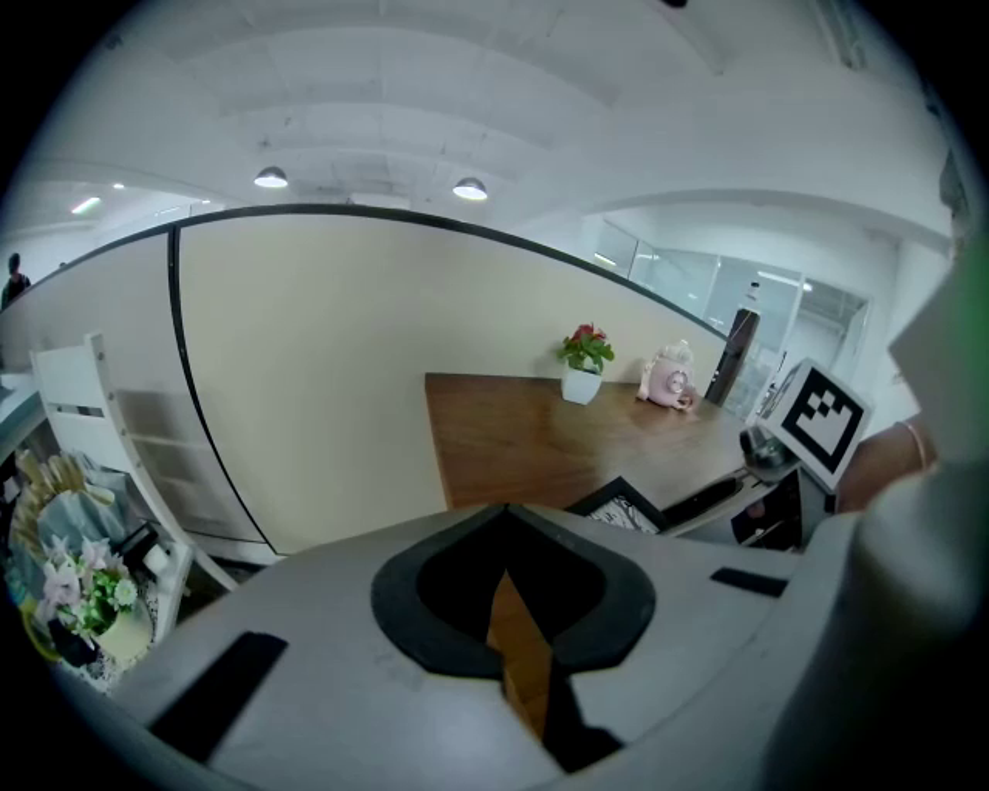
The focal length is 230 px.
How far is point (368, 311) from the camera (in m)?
0.341
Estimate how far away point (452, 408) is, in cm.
33.3
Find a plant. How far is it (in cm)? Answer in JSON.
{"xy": [589, 342], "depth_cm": 40.3}
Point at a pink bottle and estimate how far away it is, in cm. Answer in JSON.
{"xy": [668, 374], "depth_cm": 50.0}
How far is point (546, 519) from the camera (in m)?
0.091
